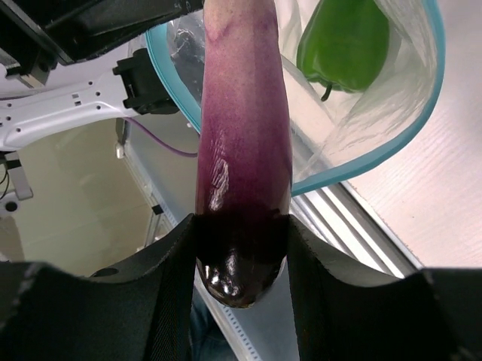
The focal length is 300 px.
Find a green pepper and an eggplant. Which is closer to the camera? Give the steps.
Green pepper: at (345, 37), depth: about 25.7 cm
Eggplant: at (245, 162), depth: about 12.3 cm
Depths: 12.3 < 25.7
Answer: eggplant
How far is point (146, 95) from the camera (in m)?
0.408
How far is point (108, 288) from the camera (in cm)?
5.0
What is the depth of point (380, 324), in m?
0.049
